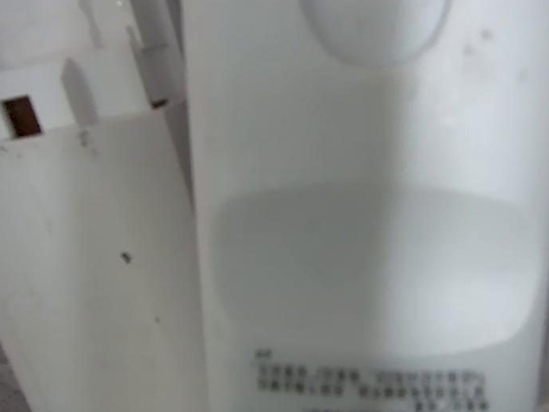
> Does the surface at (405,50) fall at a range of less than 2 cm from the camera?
no
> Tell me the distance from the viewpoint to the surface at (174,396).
I'd estimate 10.4 cm.
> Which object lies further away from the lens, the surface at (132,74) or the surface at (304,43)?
The surface at (132,74) is deeper.
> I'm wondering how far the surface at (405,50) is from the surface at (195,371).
That's roughly 6.7 cm.
